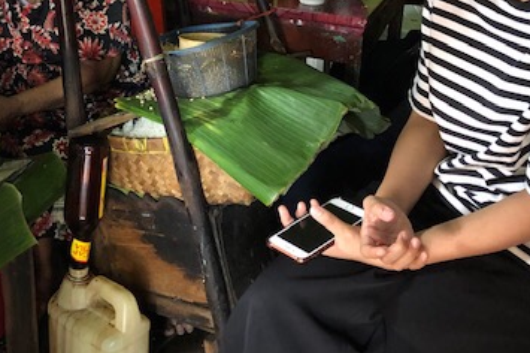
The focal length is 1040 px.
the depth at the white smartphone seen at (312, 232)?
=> 115.1 cm or so.
